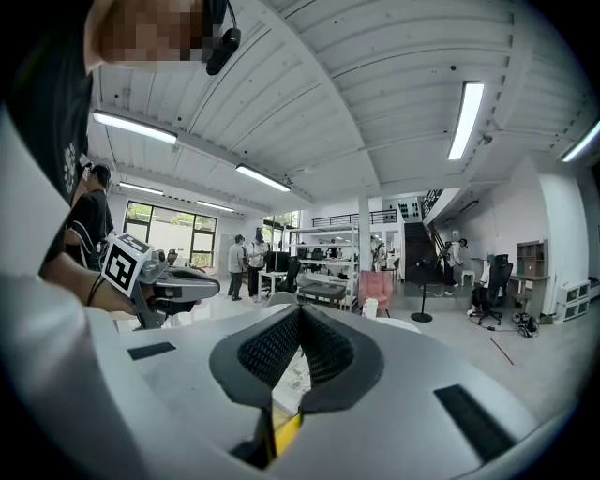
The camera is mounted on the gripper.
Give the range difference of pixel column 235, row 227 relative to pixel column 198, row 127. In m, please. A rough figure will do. 4.0
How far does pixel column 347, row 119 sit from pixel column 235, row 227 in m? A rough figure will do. 5.3
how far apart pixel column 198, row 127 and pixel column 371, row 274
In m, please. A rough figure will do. 4.1
